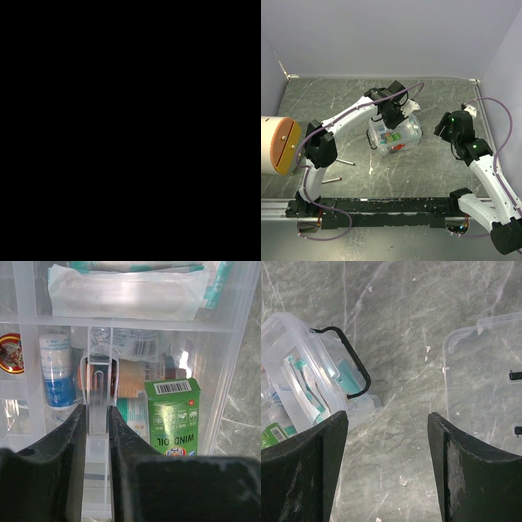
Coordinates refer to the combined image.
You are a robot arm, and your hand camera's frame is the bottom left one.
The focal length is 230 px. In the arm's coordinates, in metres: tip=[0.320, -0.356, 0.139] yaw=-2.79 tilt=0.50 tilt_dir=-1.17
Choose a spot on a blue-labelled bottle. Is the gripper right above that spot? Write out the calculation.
Blue-labelled bottle: at (57, 376)
Spot straight below the gripper: (114, 360)
Gap right in the image ≈ -0.059 m
Gap up in the image ≈ -0.008 m
Image right, in the arm's axes = (cos(yaw), sin(yaw)) = (cos(-2.79), sin(-2.79)) = (-0.939, -0.344)
Image up, in the arm's axes = (-sin(yaw), cos(yaw)) = (0.344, -0.939)
Move = gap right · image right + gap up · image up = -0.059 · (-0.939, -0.344) + (-0.008) · (0.344, -0.939) = (0.053, 0.028) m
Target = tip + move = (0.320, -0.356) + (0.053, 0.028) = (0.373, -0.328) m
Distance to move = √(0.053² + 0.028²) = 0.060 m
Lined up (within 0.02 m)? 0.060 ≥ 0.02, so no
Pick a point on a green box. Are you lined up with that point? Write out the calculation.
Green box: at (172, 417)
Spot straight below the gripper: (114, 360)
Gap right in the image ≈ 0.040 m
Gap up in the image ≈ -0.002 m
Image right, in the arm's axes = (cos(yaw), sin(yaw)) = (cos(-2.79), sin(-2.79)) = (-0.939, -0.344)
Image up, in the arm's axes = (-sin(yaw), cos(yaw)) = (0.344, -0.939)
Move = gap right · image right + gap up · image up = 0.040 · (-0.939, -0.344) + (-0.002) · (0.344, -0.939) = (-0.038, -0.012) m
Target = tip + move = (0.320, -0.356) + (-0.038, -0.012) = (0.282, -0.368) m
Distance to move = √((-0.038)² + (-0.012)²) = 0.040 m
Lined up (within 0.02 m)? 0.040 ≥ 0.02, so no
